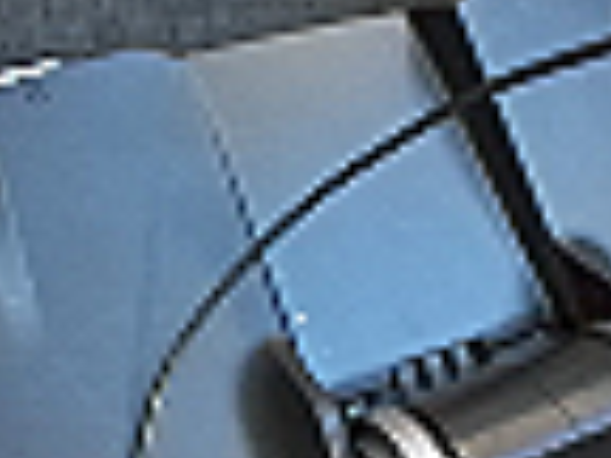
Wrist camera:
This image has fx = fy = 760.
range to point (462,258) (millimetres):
486
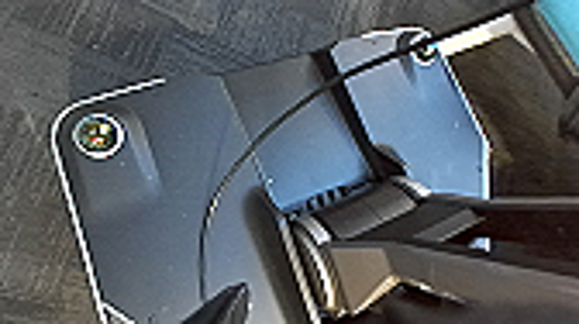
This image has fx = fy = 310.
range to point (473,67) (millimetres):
1020
